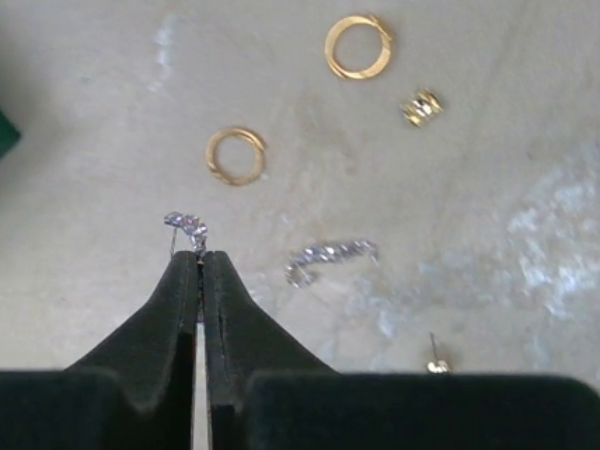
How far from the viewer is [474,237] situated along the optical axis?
0.236 metres

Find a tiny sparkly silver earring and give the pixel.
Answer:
(187, 229)

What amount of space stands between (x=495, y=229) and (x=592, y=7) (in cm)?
8.0

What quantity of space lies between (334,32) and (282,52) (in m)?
0.020

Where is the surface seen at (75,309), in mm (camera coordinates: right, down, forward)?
(-99, 37, 257)

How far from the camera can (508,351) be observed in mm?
246

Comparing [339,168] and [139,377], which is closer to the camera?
[139,377]

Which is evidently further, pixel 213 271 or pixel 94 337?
pixel 94 337

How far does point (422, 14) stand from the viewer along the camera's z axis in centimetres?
21.8

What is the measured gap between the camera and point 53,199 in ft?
0.805

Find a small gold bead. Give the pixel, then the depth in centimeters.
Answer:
(422, 108), 22.5 centimeters

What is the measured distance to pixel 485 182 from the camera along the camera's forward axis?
23.1 centimetres

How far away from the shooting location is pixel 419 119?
22.5 cm

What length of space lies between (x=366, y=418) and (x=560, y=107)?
21.3 centimetres

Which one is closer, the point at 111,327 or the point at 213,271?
the point at 213,271

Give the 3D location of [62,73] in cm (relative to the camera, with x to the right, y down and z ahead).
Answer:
(-9.5, -6.1, 23.2)

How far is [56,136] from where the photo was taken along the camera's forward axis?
23.8 cm

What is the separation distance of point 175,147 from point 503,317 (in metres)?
0.140

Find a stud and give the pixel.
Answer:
[436,360]

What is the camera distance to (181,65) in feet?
0.748
